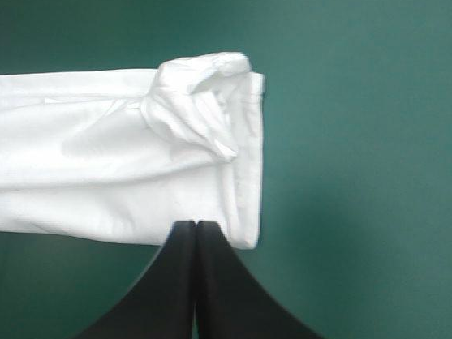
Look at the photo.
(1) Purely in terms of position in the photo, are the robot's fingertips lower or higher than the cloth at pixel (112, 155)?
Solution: lower
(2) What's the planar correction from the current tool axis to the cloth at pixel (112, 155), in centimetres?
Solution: 6.9 left, then 5.5 down
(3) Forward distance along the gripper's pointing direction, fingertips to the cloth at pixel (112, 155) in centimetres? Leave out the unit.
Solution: 20.9
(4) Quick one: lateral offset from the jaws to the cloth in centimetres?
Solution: 6.9 left
